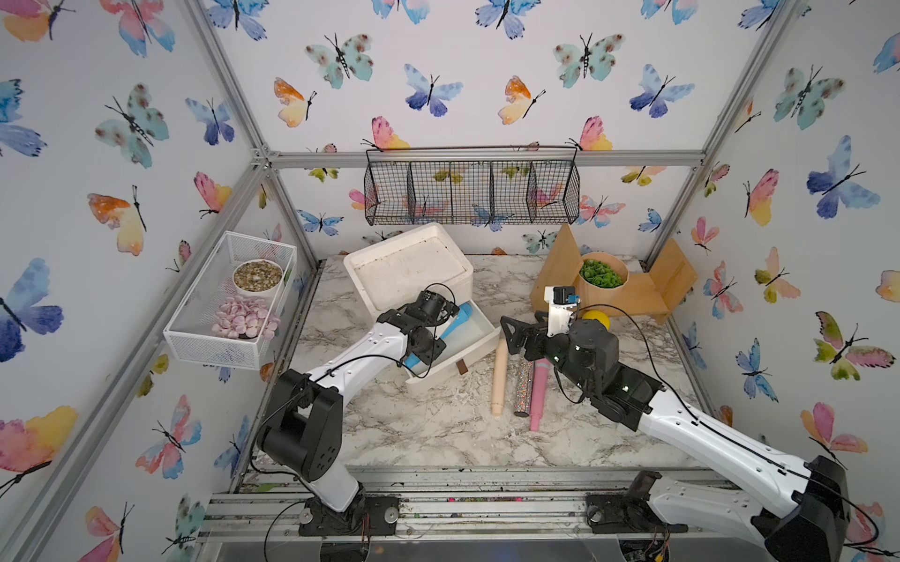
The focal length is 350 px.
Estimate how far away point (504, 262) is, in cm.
124.3
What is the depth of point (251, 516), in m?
0.762
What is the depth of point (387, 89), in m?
0.849
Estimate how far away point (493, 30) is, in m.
0.757
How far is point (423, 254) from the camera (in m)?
0.923
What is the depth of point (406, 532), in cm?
73.6
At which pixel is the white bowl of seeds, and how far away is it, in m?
(253, 277), 0.735 m
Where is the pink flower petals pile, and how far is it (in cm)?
(239, 317), 63.7 cm
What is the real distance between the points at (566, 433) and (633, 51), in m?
0.892
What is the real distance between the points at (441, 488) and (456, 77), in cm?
95.8
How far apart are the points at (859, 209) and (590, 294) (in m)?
0.493
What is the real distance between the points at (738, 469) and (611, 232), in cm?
85.4
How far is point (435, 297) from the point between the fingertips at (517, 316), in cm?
17.3
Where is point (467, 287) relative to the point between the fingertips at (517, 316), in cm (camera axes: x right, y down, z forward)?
-10.1, -6.4, 14.9
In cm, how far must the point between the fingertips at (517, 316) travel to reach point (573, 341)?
20.4
